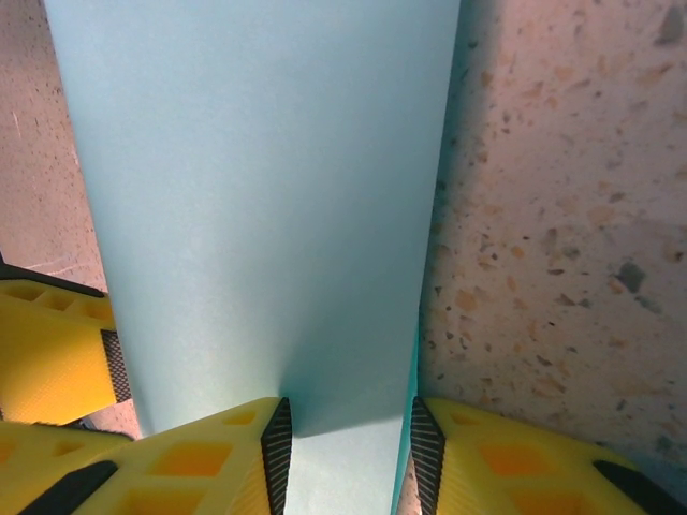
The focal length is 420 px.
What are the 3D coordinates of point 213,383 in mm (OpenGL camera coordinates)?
(-37, -34, -118)

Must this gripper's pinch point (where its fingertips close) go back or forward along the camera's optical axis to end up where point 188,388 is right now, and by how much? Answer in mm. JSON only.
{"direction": "forward", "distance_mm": 30}

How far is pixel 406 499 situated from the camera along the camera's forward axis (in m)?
0.107

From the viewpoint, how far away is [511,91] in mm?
63

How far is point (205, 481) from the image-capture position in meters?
0.059

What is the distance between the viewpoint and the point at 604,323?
6.3 centimetres

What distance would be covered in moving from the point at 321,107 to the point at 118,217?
6.5 cm

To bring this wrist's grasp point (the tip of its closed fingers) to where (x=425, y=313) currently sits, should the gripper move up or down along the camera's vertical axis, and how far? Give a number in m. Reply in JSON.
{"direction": "up", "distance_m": 0.024}

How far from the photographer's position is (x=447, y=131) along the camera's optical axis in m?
0.072

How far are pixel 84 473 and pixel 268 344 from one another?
0.160 feet

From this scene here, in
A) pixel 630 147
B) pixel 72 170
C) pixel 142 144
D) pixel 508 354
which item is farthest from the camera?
pixel 72 170

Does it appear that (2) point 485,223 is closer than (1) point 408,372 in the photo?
Yes

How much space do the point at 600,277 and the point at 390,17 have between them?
0.053 m

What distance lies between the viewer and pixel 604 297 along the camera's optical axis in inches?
2.44

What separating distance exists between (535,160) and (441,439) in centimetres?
4.7

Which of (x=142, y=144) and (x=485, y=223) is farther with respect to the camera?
(x=142, y=144)

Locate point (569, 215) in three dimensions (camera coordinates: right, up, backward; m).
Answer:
(0.033, 0.007, -0.062)

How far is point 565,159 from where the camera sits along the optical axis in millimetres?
60

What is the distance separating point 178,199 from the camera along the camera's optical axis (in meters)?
0.099

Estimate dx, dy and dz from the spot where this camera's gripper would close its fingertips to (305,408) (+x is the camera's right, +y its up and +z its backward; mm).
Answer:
(-11, -3, -13)

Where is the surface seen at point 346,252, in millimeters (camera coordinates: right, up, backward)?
(0, 2, -88)

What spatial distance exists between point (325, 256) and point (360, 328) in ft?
0.058

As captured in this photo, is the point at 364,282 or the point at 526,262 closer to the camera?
the point at 526,262

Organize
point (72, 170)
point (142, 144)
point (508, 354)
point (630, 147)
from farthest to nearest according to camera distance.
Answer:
point (72, 170) → point (142, 144) → point (508, 354) → point (630, 147)

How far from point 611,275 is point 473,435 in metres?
0.034

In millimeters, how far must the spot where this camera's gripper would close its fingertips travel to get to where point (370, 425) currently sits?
11

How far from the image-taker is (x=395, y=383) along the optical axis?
95 millimetres
